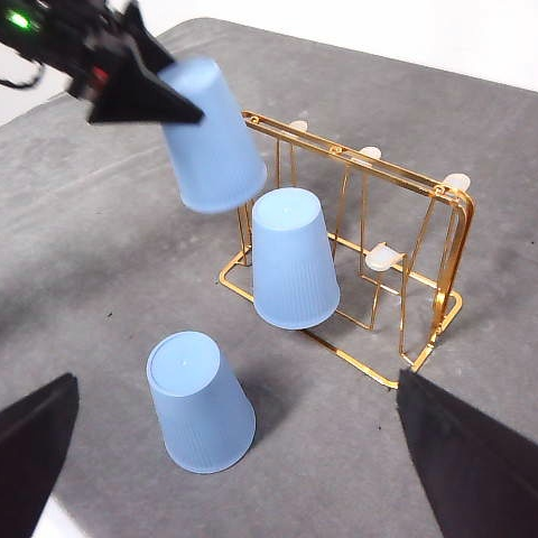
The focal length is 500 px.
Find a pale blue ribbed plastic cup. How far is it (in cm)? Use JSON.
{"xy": [204, 411], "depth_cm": 36.7}
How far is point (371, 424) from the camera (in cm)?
43.4
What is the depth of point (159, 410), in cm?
37.7
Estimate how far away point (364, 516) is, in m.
0.387
